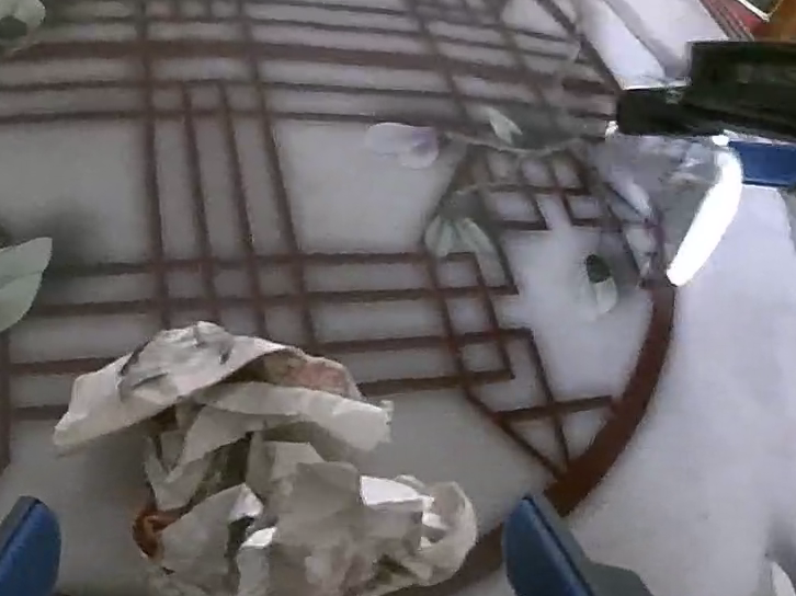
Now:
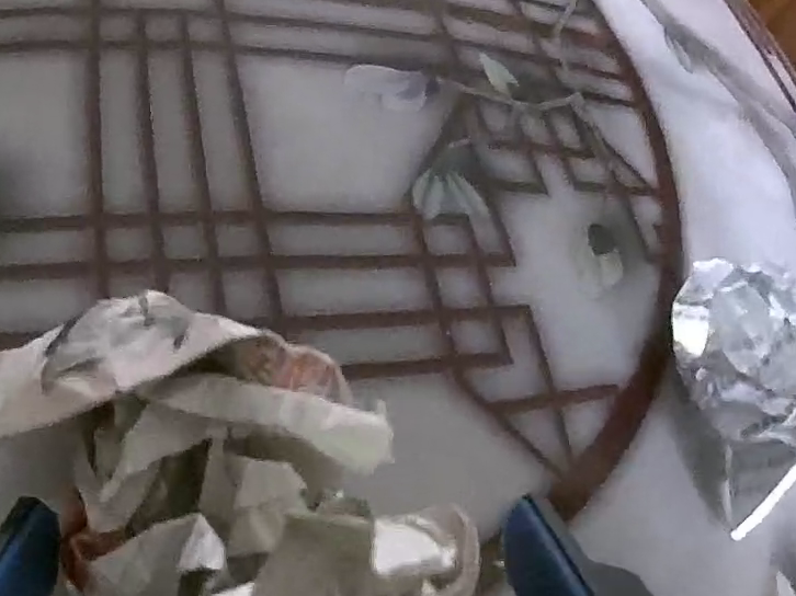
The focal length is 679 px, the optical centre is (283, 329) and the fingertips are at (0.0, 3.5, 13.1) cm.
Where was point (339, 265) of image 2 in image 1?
[363, 299]
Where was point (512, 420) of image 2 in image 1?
[515, 427]
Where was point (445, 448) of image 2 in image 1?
[455, 453]
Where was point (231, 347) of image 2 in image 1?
[263, 359]
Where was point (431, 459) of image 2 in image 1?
[442, 462]
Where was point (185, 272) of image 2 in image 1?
[233, 308]
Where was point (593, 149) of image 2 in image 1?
[591, 187]
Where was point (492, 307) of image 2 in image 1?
[497, 330]
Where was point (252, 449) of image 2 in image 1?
[281, 436]
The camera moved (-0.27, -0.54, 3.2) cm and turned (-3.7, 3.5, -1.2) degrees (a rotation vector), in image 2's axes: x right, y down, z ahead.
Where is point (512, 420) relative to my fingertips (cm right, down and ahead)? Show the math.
In image 1: (515, 427)
Lens distortion: small
Corrected for the turn = (515, 427) rotated by (3.7, -3.5, 1.2) degrees = (466, 385)
Shift in x = 466 - 512 = -46 px
Pixels from centre = 466 - 283 = 183 px
Depth = (focal length · move right - pixels from centre · move ahead) / shift = (679 · (-0.27) - 183 · 3.2) / (-46) = (-183.33 - 585.6) / (-46) = -768.93 / (-46) = 16.7 cm
Right of the camera ≈ 5.9 cm
Down from the camera ≈ 2.3 cm
From the fingertips = (right, down, depth) - fingertips = (5.9, 2.3, 16.7) - (0.0, 3.5, 13.1) = (5.9, -1.2, 3.6) cm
Is that point where the fingertips would close? no
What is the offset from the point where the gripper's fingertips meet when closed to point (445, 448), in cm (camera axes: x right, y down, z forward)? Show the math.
In image 1: (455, 453)
Lens distortion: small
Corrected for the turn = (455, 453) rotated by (3.7, -3.5, 1.2) degrees = (408, 410)
Shift in y = 410 - 448 = -38 px
Pixels from centre = 410 - 329 = 81 px
Depth = (focal length · move down - pixels from centre · move ahead) / shift = (679 · (-0.54) - 81 · 3.2) / (-38) = (-366.66 - 259.2) / (-38) = -625.86 / (-38) = 16.5 cm
Right of the camera ≈ 4.1 cm
Down from the camera ≈ 3.0 cm
From the fingertips = (right, down, depth) - fingertips = (4.1, 3.0, 16.5) - (0.0, 3.5, 13.1) = (4.1, -0.5, 3.4) cm
Is that point where the fingertips would close? no
